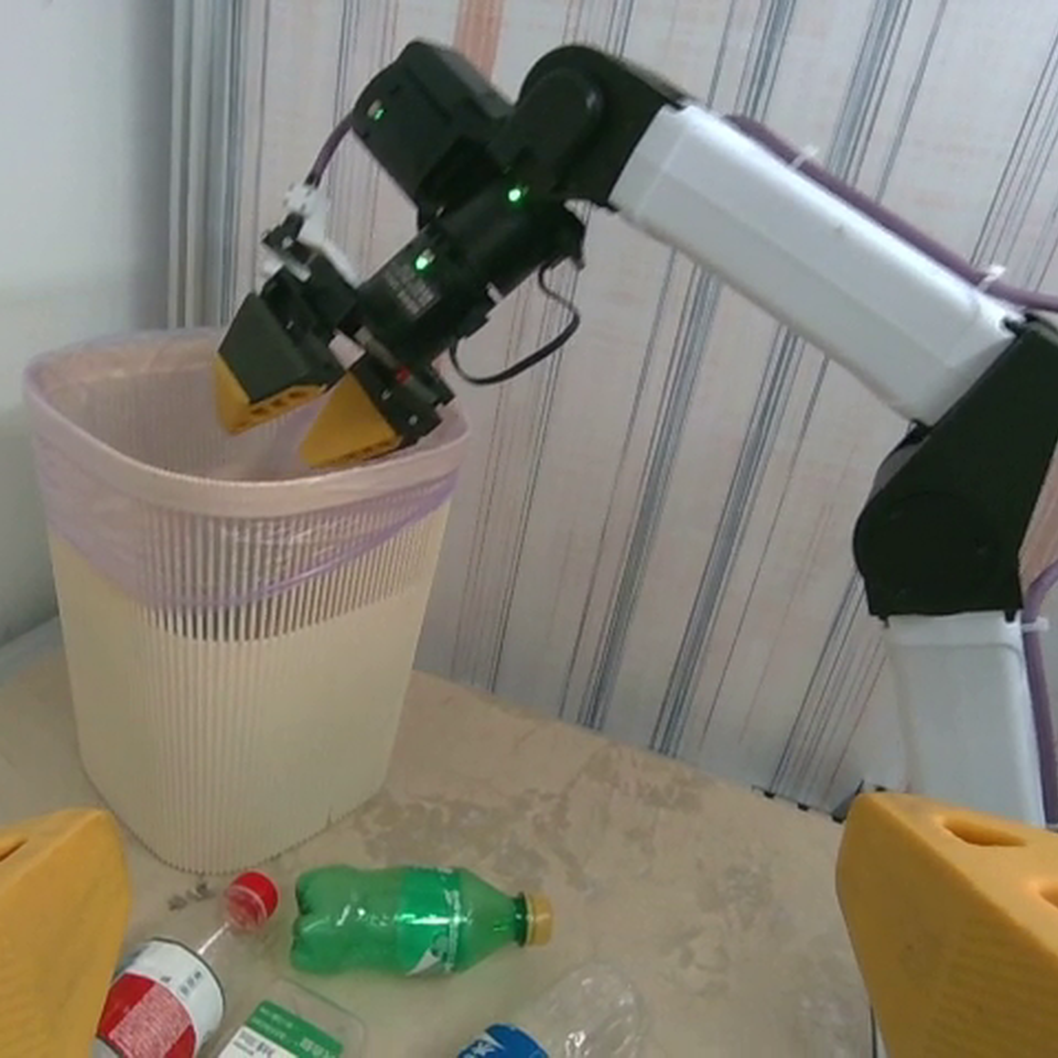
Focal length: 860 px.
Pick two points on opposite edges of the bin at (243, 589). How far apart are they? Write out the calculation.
Physical size ≈ 24.5 cm
Opposite edges: (62, 621), (434, 563)
Apparent size = √((434 − 62)² + (621 − 563)²) = 376 px
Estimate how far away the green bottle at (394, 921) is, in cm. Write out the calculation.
Physical size ≈ 15.7 cm
Opposite edges: (296, 921), (552, 921)
Apparent size = 552 − 296 = 256 px
Distance = focal length × physical size / apparent size = 860 × 15.7 / 256 = 52.7 cm
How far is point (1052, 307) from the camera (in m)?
0.382
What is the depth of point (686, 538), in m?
0.760
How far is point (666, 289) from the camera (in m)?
0.698
